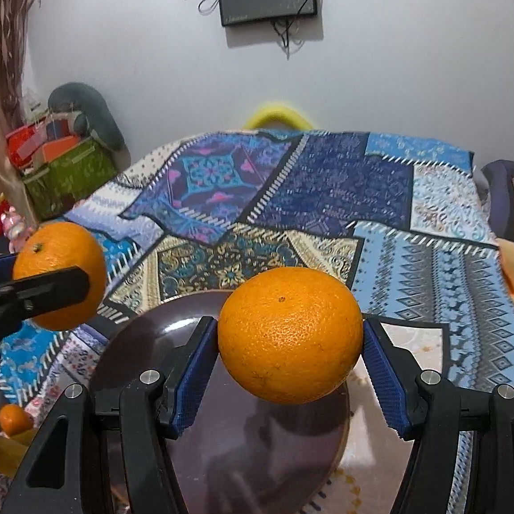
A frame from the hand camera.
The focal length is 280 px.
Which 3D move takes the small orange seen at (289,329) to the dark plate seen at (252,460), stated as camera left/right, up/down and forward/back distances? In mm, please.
23 left / 104 down / 42 forward
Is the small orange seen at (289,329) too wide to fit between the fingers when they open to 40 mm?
yep
